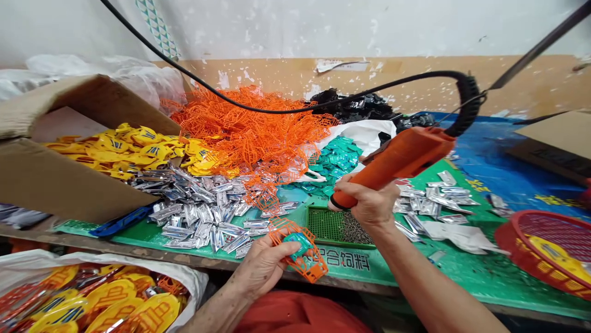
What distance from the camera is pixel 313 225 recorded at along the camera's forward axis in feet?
1.021

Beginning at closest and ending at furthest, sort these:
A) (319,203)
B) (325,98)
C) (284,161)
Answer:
(319,203) < (284,161) < (325,98)

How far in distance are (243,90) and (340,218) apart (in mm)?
767

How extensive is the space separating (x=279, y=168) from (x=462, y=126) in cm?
37.5

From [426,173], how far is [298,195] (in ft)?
1.350

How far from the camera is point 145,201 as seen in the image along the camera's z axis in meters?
0.326

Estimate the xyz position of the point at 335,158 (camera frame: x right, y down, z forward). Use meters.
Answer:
(0.144, -0.040, 0.453)

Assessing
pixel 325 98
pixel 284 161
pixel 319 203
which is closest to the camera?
pixel 319 203

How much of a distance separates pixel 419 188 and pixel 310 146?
1.128ft

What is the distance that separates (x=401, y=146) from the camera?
0.152 metres

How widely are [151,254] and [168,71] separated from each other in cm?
73.3

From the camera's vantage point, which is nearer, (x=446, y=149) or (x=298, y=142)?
(x=446, y=149)

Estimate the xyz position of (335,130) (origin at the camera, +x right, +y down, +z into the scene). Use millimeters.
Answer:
(159, -172, 501)

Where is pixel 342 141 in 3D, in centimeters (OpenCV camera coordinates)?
(19.0, -12.7, 51.7)

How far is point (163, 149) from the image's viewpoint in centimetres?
42.1

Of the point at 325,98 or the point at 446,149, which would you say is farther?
the point at 325,98

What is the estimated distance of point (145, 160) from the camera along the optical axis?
401 millimetres

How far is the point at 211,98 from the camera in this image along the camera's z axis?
0.572 meters

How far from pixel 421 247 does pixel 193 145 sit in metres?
0.679

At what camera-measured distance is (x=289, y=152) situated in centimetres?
40.5

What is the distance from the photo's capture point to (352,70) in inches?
24.81

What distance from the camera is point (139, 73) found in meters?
0.437
